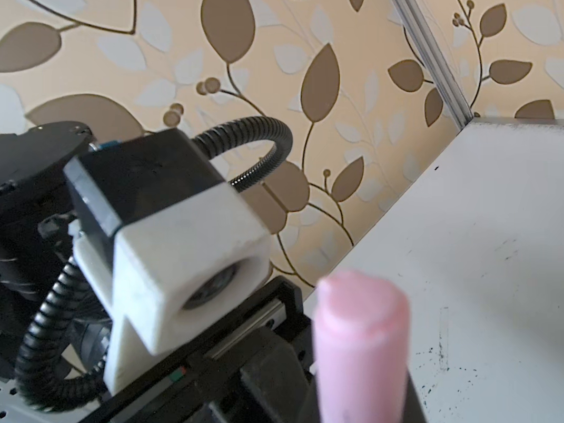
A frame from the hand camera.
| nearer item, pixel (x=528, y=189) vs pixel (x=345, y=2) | pixel (x=528, y=189) |
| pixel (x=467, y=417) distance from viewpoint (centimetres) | 37 |
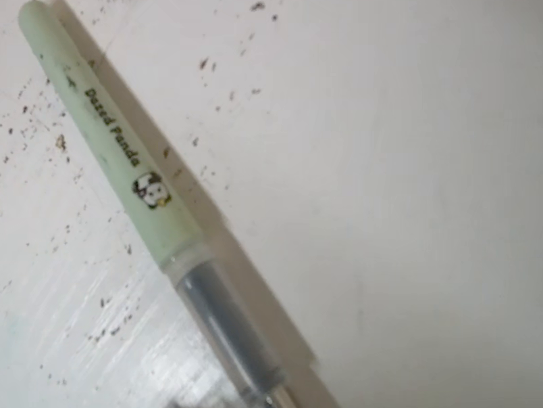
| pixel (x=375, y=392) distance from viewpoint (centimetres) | 9 |
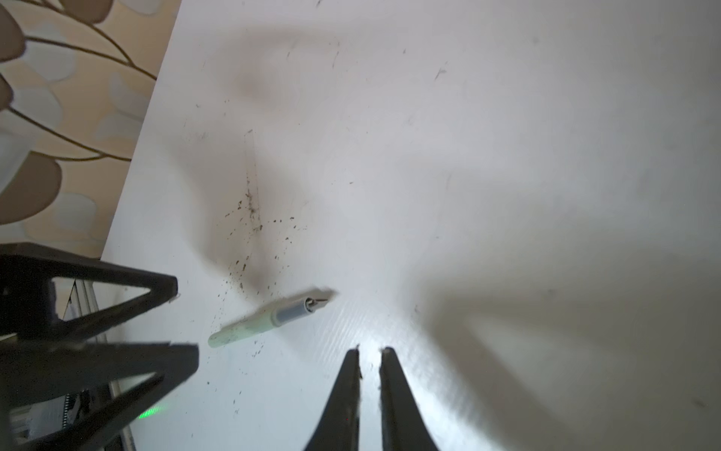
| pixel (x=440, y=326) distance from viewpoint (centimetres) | 11 |
